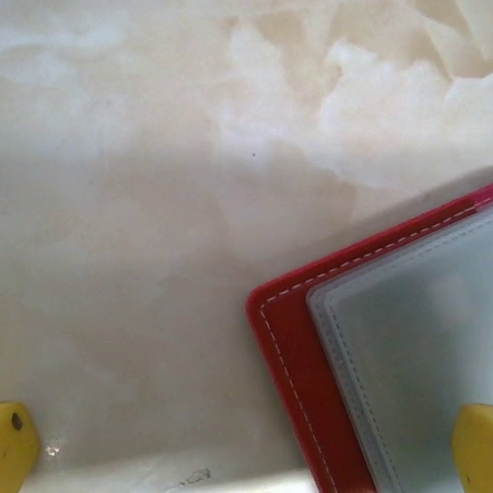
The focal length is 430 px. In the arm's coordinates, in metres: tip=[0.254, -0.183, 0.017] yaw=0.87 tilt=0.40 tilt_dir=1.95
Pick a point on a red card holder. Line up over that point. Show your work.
Red card holder: pixel (280, 316)
Where the gripper would land: (233, 410)
Gap right in the picture ≈ 0.010 m
Gap up in the picture ≈ 0.023 m
Picture right, in the arm's axes = (cos(yaw), sin(yaw)) = (cos(0.87), sin(0.87)) = (0.645, 0.764)
Picture up, in the arm's axes = (-sin(yaw), cos(yaw)) = (-0.764, 0.645)
Move = gap right × picture right + gap up × picture up = 0.010 × (0.645, 0.764) + 0.023 × (-0.764, 0.645) = (-0.011, 0.022) m
New position = tip + move = (0.254, -0.183) + (-0.011, 0.022) = (0.243, -0.161) m
Length of the move = √((-0.011)² + 0.022²) = 0.025 m
Lined up before moving (within 0.02 m)? 0.025 ≥ 0.02, so no
